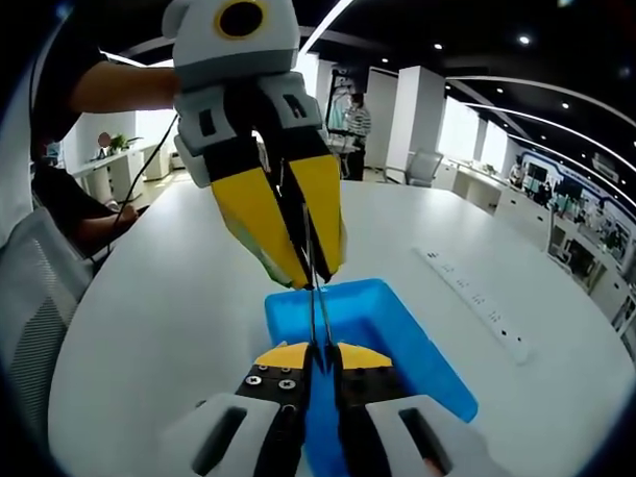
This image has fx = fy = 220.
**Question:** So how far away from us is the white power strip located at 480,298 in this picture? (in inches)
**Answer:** 10.7 in

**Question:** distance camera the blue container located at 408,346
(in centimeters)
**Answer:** 17.1 cm

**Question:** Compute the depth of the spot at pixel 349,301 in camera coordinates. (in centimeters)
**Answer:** 21.6 cm

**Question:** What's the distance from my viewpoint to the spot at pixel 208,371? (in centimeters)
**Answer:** 15.5 cm

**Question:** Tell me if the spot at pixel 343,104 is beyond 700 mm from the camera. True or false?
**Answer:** True

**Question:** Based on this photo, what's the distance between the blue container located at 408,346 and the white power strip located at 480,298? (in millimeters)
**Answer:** 203 mm

